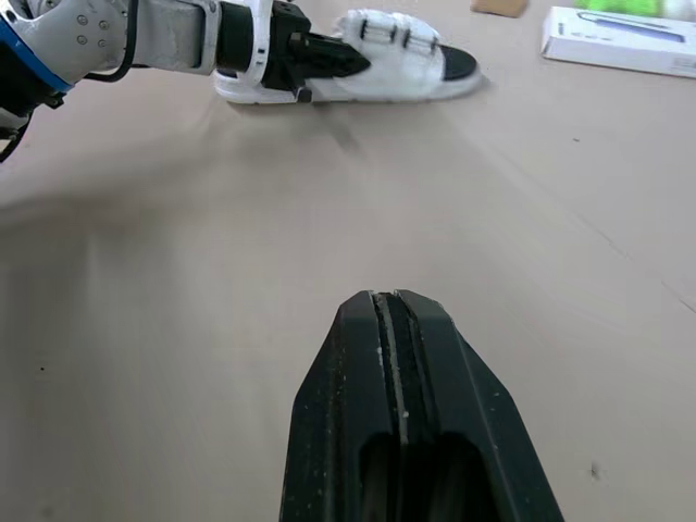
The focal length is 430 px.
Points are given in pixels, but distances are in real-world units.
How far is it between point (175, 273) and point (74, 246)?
0.249 feet

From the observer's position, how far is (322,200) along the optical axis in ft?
1.020

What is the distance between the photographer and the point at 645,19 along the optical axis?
517 mm

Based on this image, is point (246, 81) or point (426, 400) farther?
point (246, 81)

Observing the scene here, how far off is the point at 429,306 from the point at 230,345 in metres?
0.173

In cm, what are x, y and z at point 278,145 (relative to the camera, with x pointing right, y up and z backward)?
(-5.7, 9.6, -35.5)

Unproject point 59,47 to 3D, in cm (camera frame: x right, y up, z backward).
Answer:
(-18.3, 13.6, -27.1)

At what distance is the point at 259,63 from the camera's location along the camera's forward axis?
1.115 feet

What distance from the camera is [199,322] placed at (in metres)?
0.237

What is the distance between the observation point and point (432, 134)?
371mm

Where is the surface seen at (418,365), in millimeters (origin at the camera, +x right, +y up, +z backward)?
(11, -16, -66)

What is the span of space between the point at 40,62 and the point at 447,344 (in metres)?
0.323

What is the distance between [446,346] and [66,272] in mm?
270

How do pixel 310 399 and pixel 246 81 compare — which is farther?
pixel 246 81

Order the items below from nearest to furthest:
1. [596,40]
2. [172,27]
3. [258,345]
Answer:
[258,345] < [172,27] < [596,40]

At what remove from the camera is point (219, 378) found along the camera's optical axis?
214 millimetres

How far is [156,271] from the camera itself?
26.3 centimetres

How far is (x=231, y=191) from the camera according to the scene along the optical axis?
1.035 feet

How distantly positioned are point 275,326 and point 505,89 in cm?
35.1

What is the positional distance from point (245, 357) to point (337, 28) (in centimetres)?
30.9

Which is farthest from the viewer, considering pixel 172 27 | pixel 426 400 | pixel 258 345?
pixel 172 27

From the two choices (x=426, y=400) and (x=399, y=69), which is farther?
(x=399, y=69)

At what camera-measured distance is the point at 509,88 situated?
0.434 m
